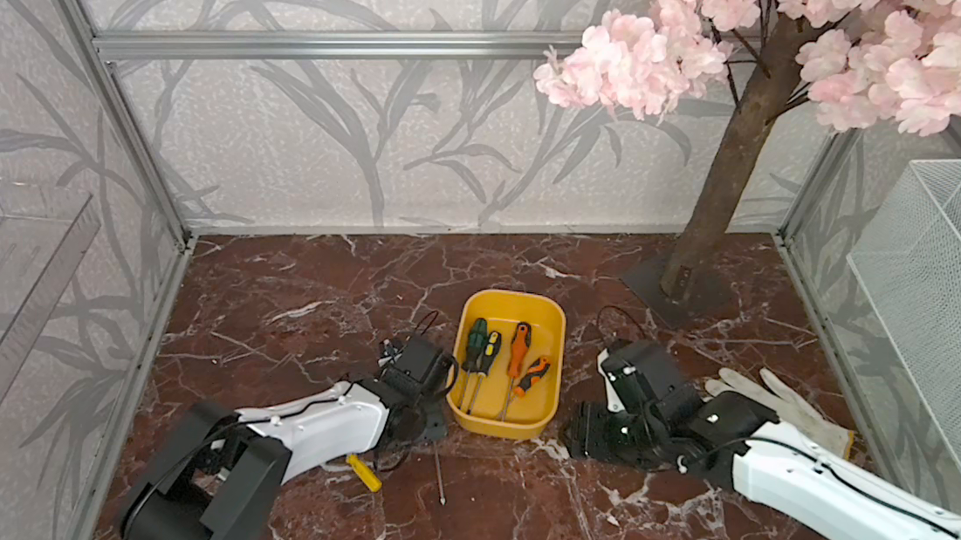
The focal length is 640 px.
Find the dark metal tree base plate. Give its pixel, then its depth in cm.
(717, 299), 112.6 cm
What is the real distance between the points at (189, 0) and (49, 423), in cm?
63.1
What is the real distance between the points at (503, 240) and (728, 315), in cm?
42.0
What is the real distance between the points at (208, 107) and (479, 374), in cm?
62.5
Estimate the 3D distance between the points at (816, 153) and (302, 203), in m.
0.937
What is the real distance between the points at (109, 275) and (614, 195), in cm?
89.6
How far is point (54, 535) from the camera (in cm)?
89.7
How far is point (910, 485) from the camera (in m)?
0.954
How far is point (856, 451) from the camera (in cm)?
94.6
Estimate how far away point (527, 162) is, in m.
1.159
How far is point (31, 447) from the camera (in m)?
0.859
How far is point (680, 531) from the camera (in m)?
0.870
